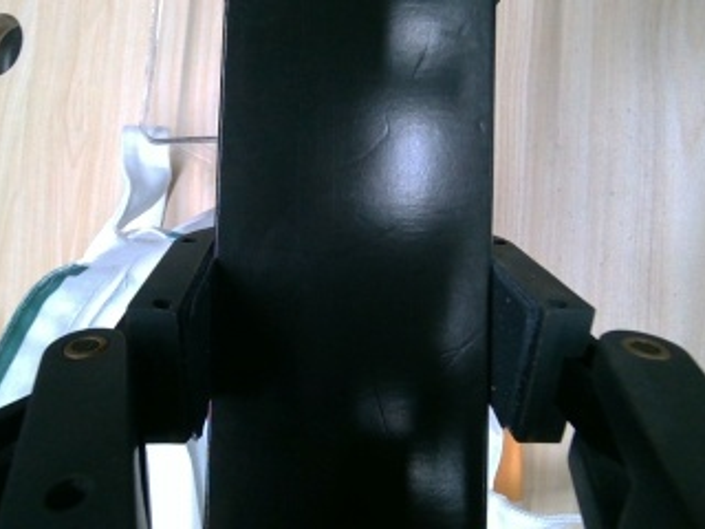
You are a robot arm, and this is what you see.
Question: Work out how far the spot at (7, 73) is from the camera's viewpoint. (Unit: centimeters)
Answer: 33.8 centimeters.

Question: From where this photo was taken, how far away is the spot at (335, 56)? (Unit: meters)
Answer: 0.088 meters.

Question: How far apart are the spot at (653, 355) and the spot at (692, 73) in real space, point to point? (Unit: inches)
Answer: 9.2 inches.

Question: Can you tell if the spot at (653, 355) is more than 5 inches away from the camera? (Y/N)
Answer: N.

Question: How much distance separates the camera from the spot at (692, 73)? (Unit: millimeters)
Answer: 245 millimeters.

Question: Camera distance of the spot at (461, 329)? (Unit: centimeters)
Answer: 8.9 centimeters.

